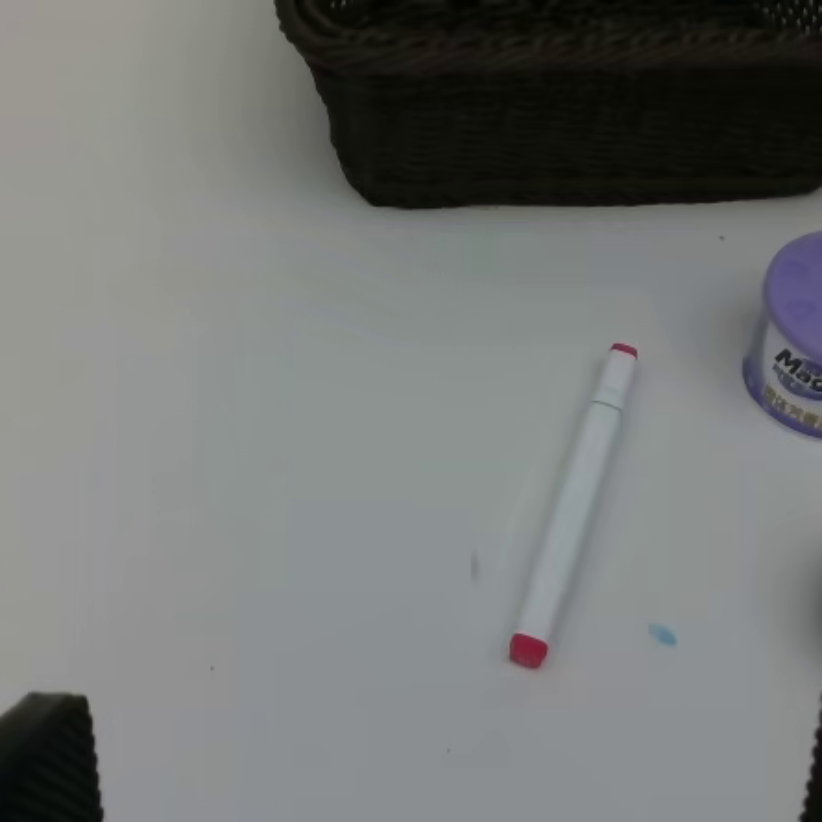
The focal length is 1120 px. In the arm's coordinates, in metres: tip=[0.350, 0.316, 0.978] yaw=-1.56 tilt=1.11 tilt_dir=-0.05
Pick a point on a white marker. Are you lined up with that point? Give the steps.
White marker: pixel (575, 503)
Spot straight below the gripper: below the picture
Offset right in the picture ≈ 0.109 m
Offset up in the picture ≈ 0.275 m
Picture right, in the arm's axes = (cos(yaw), sin(yaw)) = (cos(-1.56), sin(-1.56)) = (0.011, -1.000)
Picture up, in the arm's axes = (-sin(yaw), cos(yaw)) = (1.000, 0.011)
Move = offset right × picture right + offset up × picture up = 0.109 × (0.011, -1.000) + 0.275 × (1.000, 0.011) = (0.276, -0.106) m
Goal = tip + move = (0.350, 0.316) + (0.276, -0.106) = (0.626, 0.210) m
Length of the move = √(0.276² + (-0.106)²) = 0.296 m
Lined up (within 0.02 m)? 0.296 ≥ 0.02, so no
